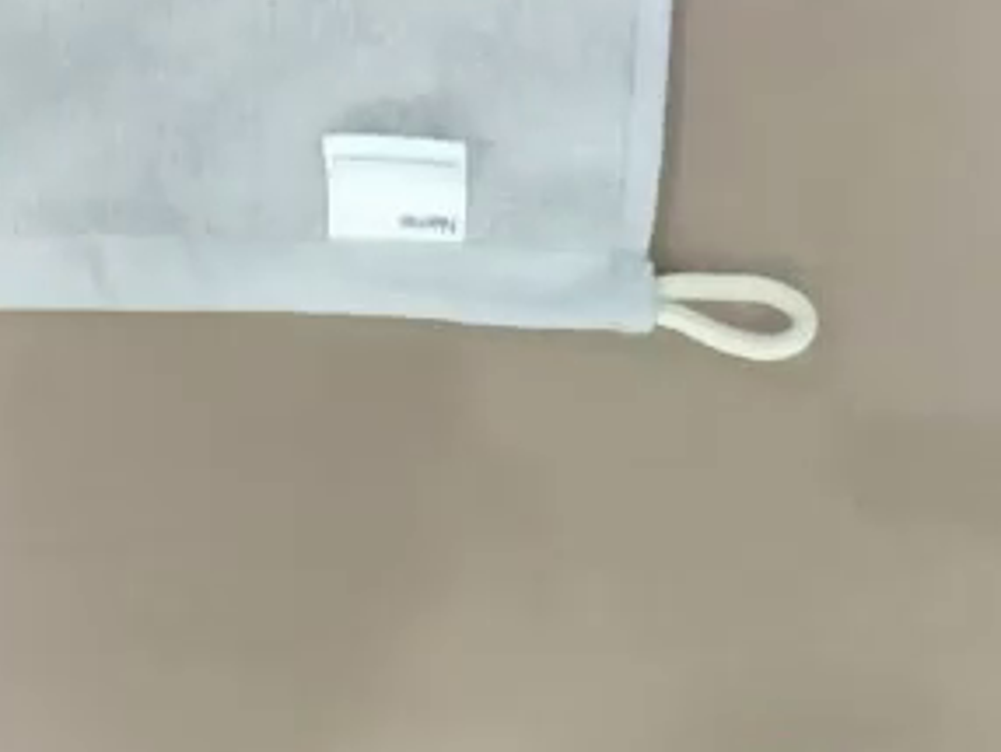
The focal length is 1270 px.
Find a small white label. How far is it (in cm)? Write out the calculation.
Location: (397, 187)
Opposite edges: (327, 188), (467, 188)
Apparent span = 467 - 327 = 140 px
Physical span: about 3.1 cm
Depth = focal length * physical span / apparent span = 1270 * 3.1 / 140 = 28.1 cm
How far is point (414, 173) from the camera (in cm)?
27.4
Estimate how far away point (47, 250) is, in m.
0.287
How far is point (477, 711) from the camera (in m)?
0.314
